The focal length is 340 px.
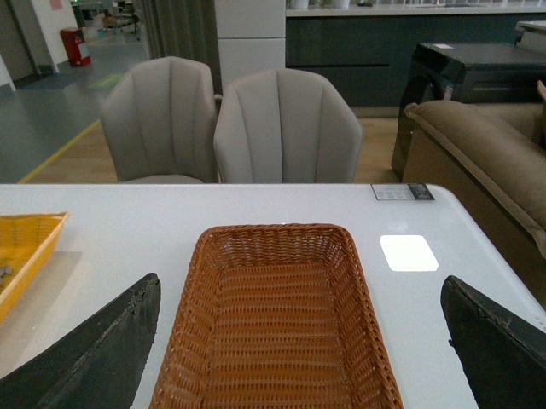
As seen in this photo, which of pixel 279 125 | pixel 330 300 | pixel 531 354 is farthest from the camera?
pixel 279 125

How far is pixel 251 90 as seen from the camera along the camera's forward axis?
39.45 inches

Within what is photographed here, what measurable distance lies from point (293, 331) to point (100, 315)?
0.414 metres

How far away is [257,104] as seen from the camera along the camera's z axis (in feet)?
3.307

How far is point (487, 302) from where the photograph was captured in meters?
0.085

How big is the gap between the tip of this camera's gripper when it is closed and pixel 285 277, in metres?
0.455

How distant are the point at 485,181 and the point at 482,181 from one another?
0.011 m

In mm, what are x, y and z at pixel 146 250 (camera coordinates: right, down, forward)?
(-234, 77, 626)

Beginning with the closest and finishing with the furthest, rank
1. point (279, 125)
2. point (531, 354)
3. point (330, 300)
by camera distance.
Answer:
point (531, 354) < point (330, 300) < point (279, 125)

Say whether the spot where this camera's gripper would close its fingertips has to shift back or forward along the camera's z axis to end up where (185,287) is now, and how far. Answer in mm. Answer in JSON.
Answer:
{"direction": "forward", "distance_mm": 344}

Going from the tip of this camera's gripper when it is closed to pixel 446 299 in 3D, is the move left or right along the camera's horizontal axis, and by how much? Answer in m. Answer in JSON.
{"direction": "right", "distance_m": 0.042}

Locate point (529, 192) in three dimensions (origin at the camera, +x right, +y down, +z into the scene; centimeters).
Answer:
(69.8, -4.3, 91.6)

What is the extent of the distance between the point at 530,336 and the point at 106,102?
1.308 m

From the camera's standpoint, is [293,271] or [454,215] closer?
[293,271]

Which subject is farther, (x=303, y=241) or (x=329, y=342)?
(x=303, y=241)

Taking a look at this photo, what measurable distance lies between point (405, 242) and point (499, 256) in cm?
17.1

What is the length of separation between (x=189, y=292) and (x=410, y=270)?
373mm

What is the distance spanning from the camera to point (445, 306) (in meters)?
0.096

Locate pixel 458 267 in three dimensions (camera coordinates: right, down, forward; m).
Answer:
(0.331, 0.104, 0.602)

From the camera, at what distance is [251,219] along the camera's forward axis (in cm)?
71.0

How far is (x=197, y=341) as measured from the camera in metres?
0.420

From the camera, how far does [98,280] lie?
0.565 meters

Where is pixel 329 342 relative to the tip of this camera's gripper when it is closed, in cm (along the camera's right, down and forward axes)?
(6.6, 15.4, 34.5)

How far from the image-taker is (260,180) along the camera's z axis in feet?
3.596

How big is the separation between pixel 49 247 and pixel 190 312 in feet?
1.019

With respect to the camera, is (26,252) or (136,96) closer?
(26,252)

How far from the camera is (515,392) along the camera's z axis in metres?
0.073
